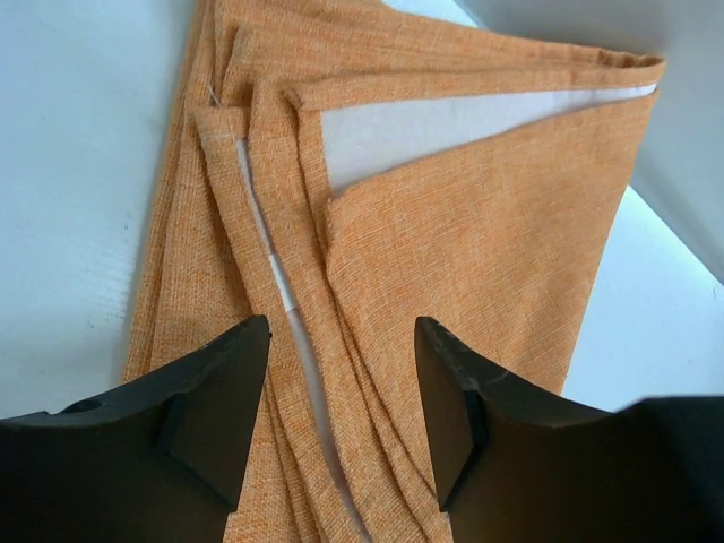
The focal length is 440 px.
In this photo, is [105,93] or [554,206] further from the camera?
[554,206]

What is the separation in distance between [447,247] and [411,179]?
0.05 m

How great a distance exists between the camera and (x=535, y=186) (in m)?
0.34

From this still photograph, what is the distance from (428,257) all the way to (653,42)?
243 mm

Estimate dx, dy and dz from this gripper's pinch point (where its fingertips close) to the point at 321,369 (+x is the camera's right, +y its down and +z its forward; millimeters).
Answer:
(-16, 30, 72)

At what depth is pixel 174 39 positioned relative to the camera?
0.640 ft

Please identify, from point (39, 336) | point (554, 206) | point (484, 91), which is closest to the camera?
point (39, 336)

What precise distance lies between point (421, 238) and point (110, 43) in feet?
0.58

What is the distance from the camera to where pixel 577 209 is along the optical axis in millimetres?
363

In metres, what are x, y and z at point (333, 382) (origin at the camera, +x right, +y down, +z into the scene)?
(-0.016, 0.053, 0.225)

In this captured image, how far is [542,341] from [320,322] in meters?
0.19

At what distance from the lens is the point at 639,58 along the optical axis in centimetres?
33.7

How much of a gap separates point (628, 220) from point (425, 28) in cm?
29.8

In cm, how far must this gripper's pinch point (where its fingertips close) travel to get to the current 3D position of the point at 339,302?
8.1

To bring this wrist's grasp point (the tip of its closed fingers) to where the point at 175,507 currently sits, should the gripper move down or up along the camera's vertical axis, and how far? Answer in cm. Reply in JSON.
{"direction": "down", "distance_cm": 2.3}

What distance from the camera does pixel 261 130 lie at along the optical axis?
0.676 feet

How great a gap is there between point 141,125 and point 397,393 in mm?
181

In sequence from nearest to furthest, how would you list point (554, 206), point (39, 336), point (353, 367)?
point (39, 336) < point (353, 367) < point (554, 206)

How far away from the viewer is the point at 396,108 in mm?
266

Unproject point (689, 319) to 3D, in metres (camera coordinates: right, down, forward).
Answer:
(0.387, 0.050, 0.523)

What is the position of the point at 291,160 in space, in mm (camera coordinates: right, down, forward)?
(-36, -58, 217)

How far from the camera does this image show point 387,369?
244 mm

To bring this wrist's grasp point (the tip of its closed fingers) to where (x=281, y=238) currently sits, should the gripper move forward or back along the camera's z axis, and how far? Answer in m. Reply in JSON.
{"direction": "forward", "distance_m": 0.063}

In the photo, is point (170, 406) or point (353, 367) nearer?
point (170, 406)

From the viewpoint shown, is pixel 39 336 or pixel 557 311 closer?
pixel 39 336

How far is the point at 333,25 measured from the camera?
0.801ft

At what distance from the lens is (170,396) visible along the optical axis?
8.0 centimetres
